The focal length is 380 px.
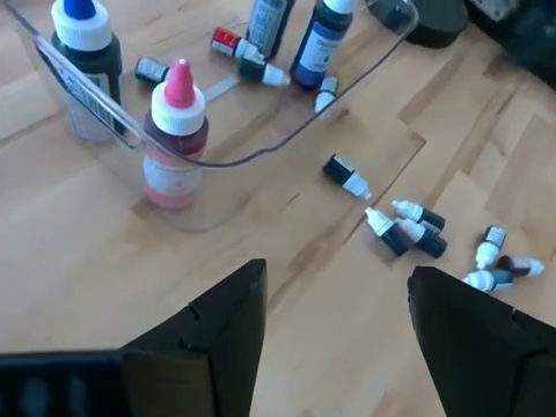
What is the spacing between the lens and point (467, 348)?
0.241 feet

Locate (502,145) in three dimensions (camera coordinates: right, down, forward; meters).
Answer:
(0.264, -0.075, 0.420)

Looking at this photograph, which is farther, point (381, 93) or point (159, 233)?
point (381, 93)

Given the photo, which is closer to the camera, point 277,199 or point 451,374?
point 451,374

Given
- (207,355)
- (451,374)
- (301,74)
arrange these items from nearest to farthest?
(207,355), (451,374), (301,74)

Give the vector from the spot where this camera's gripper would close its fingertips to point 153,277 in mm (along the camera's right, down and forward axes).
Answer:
(-100, 25, 145)

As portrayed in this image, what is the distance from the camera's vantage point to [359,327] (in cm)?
27.4

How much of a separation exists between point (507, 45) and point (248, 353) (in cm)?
62.0

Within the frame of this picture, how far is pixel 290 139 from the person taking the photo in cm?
33.5

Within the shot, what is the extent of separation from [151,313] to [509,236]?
33.4 centimetres

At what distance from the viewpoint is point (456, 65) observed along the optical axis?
18.45 inches

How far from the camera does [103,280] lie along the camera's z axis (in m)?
0.24

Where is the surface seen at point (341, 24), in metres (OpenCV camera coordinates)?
(0.053, -0.152, 0.308)

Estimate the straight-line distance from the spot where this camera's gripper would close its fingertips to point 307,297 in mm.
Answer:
172

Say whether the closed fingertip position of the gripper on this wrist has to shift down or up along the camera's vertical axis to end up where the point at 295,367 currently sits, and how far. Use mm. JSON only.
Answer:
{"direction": "down", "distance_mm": 87}

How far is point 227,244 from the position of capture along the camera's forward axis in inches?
10.89

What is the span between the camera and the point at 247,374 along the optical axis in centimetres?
8.4

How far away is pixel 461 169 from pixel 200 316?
380 millimetres

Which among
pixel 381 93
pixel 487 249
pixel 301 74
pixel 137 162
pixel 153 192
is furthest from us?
pixel 381 93

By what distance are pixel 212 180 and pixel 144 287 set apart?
0.10m

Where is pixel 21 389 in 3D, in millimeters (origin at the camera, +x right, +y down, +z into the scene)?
(-24, 17, 37)

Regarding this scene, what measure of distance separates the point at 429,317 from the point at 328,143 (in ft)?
0.90

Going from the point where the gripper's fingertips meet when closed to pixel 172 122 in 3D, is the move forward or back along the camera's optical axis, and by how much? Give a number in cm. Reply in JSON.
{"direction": "forward", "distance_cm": 9.1}

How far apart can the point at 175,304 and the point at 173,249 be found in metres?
0.04

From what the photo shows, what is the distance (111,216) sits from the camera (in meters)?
0.26

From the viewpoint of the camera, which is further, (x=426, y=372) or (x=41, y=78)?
(x=41, y=78)

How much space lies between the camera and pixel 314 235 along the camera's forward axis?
0.30 metres
